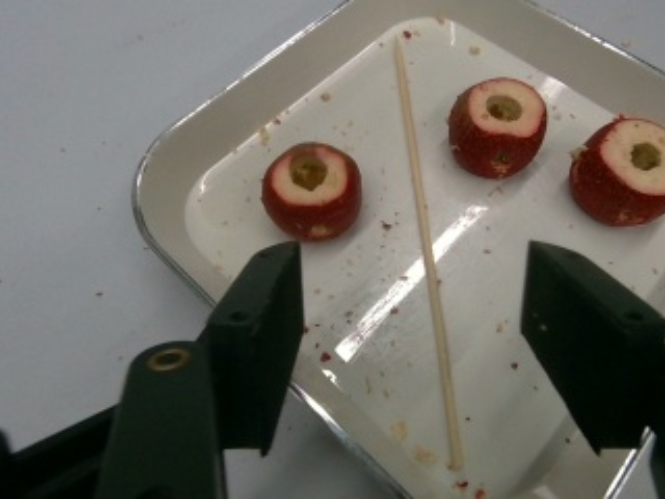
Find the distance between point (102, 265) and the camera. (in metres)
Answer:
~0.145 metres
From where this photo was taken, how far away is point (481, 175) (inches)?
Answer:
~5.6 inches
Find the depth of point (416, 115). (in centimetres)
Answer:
~15.7 centimetres
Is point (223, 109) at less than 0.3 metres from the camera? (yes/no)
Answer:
yes
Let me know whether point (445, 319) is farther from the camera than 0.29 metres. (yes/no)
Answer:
no
